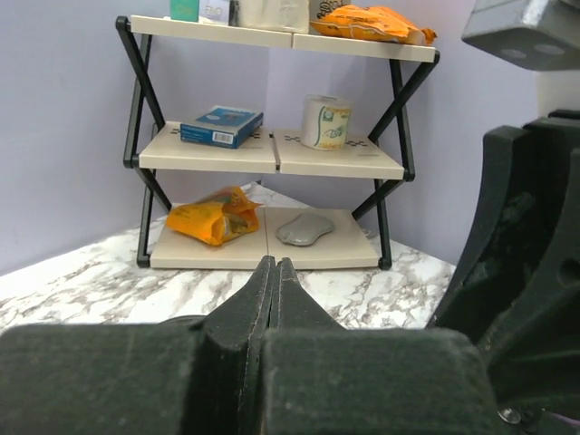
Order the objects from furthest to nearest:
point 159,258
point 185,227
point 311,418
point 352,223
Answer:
point 352,223, point 185,227, point 159,258, point 311,418

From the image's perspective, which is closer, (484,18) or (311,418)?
(311,418)

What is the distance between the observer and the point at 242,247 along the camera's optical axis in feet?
2.438

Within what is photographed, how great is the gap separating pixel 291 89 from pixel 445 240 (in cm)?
56.5

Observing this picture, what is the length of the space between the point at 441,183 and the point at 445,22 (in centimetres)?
33.8

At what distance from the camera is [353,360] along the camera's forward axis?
3.3 cm

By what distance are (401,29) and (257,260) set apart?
0.472m

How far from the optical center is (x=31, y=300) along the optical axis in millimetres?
594

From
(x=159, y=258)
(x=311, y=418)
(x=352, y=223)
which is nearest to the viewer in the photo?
(x=311, y=418)

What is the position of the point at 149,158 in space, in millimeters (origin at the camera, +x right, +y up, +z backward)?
(-238, 106, -588)

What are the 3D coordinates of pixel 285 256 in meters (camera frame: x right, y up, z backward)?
(-0.013, -0.070, -0.732)

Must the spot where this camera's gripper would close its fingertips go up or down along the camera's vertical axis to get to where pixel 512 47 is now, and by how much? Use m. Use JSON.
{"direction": "up", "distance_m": 0.084}

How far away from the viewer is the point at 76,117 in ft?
2.135

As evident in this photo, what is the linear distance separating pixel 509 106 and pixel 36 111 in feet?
2.864

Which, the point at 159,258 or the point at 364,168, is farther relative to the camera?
the point at 159,258

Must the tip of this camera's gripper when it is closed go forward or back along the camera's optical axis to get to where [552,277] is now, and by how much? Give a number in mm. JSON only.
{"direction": "back", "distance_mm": 21}

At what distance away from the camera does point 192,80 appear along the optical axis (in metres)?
0.830

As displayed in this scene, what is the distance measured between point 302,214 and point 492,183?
72.8 cm

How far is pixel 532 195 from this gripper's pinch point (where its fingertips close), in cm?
11.6

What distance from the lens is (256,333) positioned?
7.6 cm

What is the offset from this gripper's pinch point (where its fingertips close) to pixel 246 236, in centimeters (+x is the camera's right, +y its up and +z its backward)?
(-9.4, -1.3, -63.5)

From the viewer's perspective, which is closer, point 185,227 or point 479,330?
point 479,330

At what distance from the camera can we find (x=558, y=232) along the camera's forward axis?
0.127 meters

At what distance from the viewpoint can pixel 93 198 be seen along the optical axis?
2.409 ft

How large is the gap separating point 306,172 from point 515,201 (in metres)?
0.490

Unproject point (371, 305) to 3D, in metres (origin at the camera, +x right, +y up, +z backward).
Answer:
(0.147, -0.157, -0.664)

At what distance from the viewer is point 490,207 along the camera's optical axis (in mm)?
161
